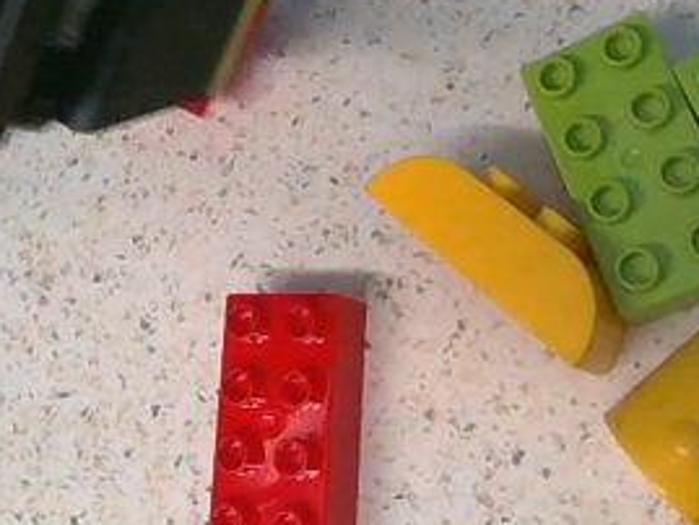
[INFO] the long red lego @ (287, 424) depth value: 9.9 inches.
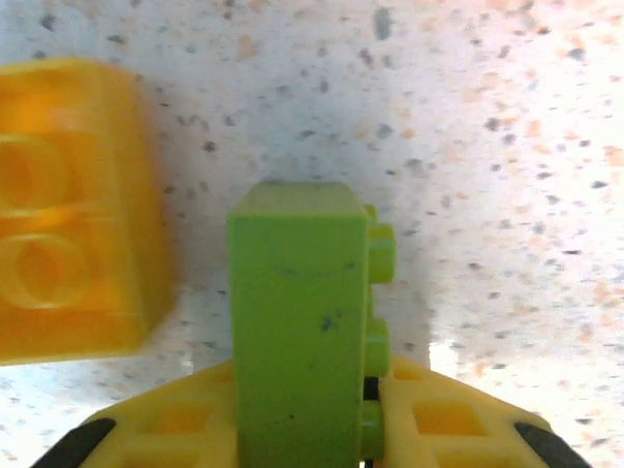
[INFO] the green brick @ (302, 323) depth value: 2.3 inches.
